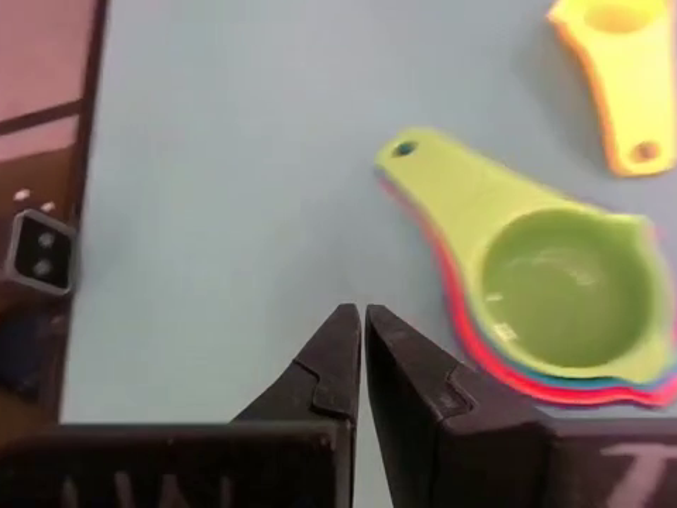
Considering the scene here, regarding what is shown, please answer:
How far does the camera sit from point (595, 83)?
25.0 cm

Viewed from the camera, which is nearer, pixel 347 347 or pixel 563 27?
pixel 347 347

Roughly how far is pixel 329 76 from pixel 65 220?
7.76 inches

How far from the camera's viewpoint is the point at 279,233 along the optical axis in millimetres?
273

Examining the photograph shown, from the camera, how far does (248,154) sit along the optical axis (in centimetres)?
29.9

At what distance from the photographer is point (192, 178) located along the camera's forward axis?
0.301 m

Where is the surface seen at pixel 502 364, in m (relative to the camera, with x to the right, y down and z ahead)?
(0.060, 0.040, 0.169)

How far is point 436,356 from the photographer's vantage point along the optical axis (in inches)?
3.08

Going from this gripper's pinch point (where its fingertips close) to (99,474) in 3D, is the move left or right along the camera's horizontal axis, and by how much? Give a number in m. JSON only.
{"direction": "left", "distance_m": 0.026}

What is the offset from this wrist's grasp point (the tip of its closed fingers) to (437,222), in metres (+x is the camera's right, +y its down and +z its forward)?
(0.032, -0.031, 0.075)

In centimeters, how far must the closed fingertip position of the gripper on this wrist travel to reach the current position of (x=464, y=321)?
8.1

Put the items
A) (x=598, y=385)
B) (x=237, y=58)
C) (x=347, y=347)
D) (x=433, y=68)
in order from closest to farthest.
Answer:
(x=347, y=347) < (x=598, y=385) < (x=433, y=68) < (x=237, y=58)

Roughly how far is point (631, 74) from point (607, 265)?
0.427 ft

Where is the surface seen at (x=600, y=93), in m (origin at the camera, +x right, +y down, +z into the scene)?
(0.140, -0.086, 0.247)

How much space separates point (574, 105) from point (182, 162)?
0.245m

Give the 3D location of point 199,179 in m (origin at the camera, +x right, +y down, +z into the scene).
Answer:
(-0.091, -0.049, 0.299)

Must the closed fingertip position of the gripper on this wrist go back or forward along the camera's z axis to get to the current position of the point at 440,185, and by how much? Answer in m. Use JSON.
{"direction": "forward", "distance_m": 0.084}

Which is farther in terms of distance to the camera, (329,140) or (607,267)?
(329,140)

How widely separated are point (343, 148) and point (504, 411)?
0.791ft

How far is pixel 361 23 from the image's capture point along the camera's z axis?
319 millimetres

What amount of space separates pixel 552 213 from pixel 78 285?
27.4 centimetres

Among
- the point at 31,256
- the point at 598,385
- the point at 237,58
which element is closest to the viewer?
the point at 598,385

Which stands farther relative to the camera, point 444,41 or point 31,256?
point 444,41

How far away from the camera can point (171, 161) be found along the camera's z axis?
309 millimetres

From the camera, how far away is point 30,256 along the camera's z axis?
0.838 feet

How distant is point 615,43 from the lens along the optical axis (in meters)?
0.247

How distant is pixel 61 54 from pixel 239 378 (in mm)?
1750
